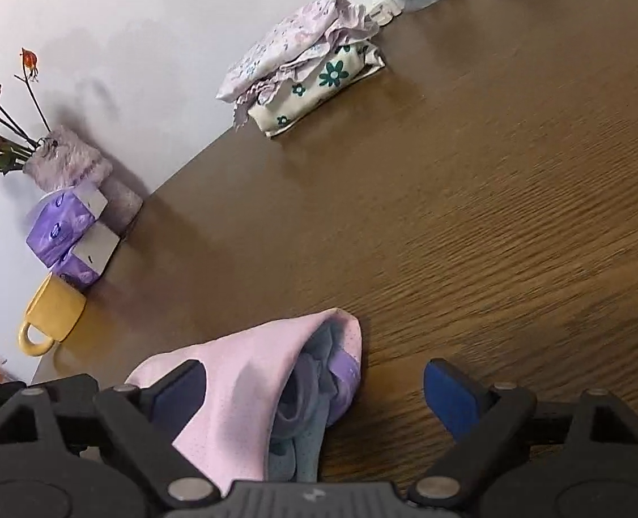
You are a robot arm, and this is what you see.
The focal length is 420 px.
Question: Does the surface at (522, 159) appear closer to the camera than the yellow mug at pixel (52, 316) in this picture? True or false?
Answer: true

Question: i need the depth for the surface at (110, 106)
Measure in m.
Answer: Along the camera's viewing axis, the surface at (110, 106) is 0.699m out.

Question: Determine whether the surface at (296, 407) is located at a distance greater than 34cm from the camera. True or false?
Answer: false

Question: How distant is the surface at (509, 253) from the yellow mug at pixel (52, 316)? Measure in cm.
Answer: distance from the yellow mug at pixel (52, 316) to the surface at (509, 253) is roughly 66.3cm

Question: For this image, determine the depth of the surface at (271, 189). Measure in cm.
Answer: The estimated depth of the surface at (271, 189) from the camera is 40.1cm.

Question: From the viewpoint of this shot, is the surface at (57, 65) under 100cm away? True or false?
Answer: true

